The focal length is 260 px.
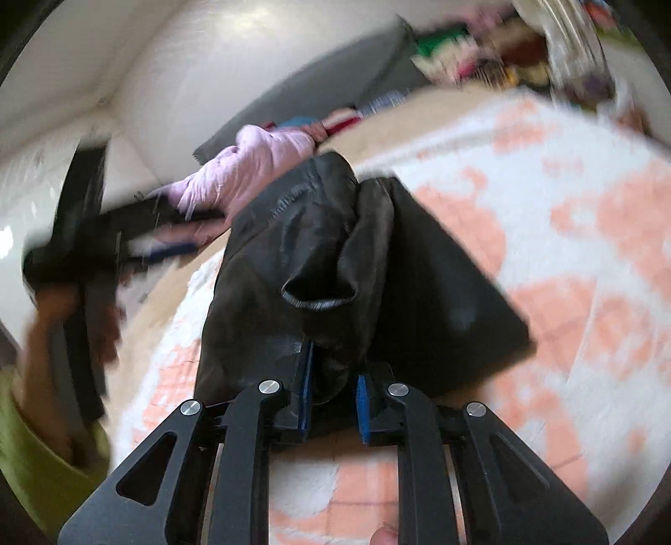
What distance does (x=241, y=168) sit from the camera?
37.42 inches

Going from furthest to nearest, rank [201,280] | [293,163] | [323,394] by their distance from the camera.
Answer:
1. [293,163]
2. [201,280]
3. [323,394]

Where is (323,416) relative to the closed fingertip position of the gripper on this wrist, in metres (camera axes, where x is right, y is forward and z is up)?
(-0.007, 0.011, -0.049)

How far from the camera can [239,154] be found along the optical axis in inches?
37.04

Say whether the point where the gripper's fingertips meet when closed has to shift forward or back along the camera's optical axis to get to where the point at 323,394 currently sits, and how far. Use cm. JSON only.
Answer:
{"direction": "back", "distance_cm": 2.5}

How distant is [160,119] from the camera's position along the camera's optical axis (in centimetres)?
189.5

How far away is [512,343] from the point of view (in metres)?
0.121

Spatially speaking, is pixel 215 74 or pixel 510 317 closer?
pixel 510 317

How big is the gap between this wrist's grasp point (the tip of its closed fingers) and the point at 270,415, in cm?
6.4

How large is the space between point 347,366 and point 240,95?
247.4 cm

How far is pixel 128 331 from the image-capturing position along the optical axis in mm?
957

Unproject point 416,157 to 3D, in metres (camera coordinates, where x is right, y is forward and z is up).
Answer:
(0.155, 0.432, 0.222)

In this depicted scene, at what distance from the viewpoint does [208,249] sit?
987 mm

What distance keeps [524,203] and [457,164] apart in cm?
16.3

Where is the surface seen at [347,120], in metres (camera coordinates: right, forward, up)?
(0.086, 1.404, 0.967)

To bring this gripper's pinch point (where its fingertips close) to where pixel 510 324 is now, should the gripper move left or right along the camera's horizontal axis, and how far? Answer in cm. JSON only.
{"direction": "right", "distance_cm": 10.4}

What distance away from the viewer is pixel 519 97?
0.364 m

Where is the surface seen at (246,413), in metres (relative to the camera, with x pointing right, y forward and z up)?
(-0.025, 0.063, -0.039)

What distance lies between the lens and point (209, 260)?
27.36 inches

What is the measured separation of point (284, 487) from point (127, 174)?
123.42 inches

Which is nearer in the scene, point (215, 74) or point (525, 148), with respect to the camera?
point (525, 148)

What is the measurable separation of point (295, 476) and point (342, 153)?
911 millimetres

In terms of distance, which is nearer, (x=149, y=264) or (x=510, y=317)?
(x=510, y=317)

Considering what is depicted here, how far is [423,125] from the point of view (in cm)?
60.3

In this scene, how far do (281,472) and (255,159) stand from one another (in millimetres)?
1080

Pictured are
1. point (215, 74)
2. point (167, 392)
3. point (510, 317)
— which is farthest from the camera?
point (215, 74)

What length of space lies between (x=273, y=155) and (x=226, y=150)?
32.8 centimetres
